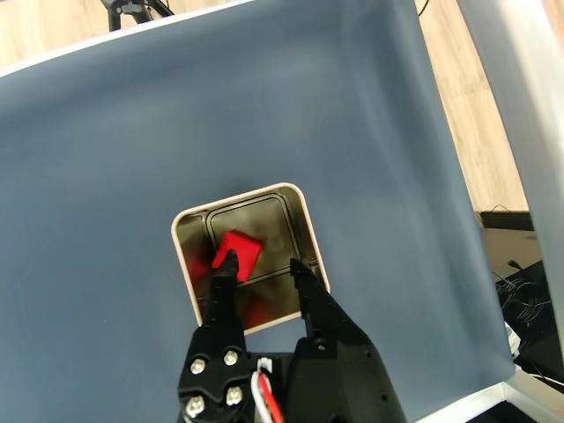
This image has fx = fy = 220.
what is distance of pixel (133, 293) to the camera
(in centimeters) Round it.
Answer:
about 20 cm
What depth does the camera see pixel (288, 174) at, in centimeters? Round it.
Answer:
about 21 cm
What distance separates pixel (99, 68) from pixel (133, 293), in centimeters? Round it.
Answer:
about 20 cm
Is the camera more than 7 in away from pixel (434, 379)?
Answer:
yes
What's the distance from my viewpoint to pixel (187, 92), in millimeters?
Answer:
about 201 mm
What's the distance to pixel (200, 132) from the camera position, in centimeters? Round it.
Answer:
about 20 cm
